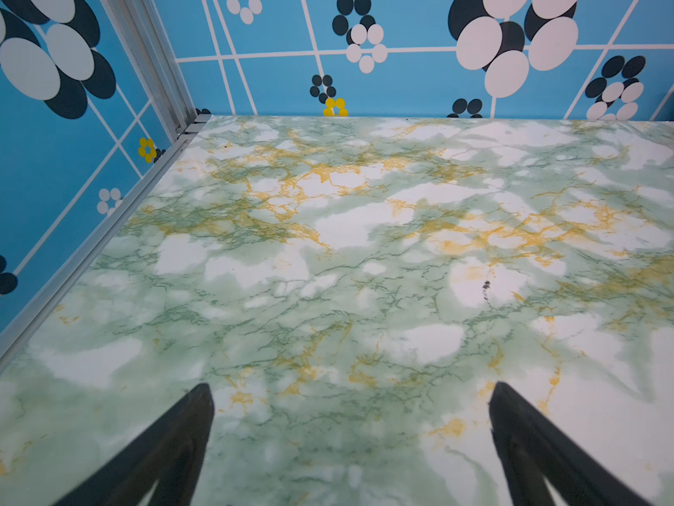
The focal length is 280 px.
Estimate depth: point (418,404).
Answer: 6.6 in
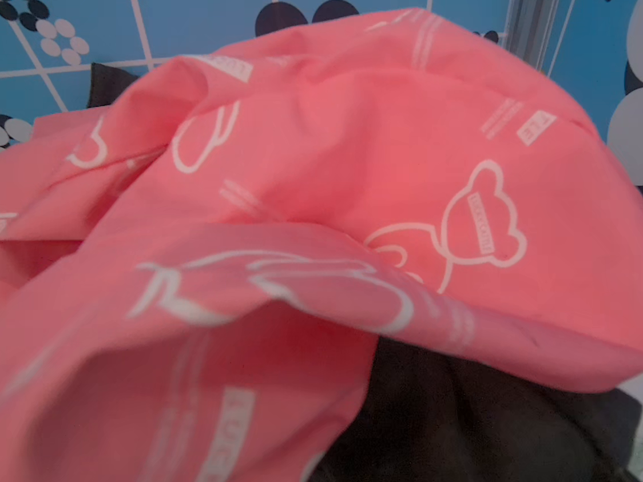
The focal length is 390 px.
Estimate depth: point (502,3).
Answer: 16.0 in
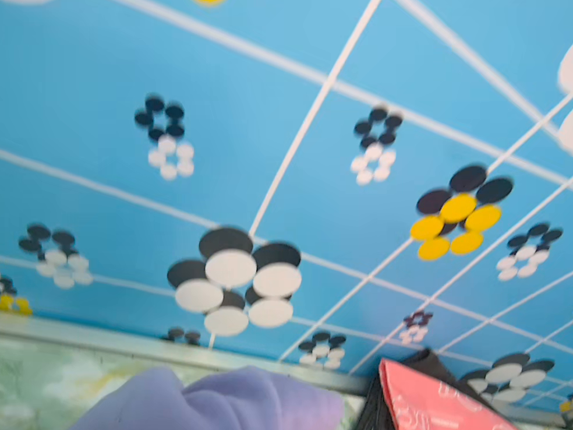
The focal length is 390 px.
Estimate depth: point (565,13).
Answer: 11.6 in
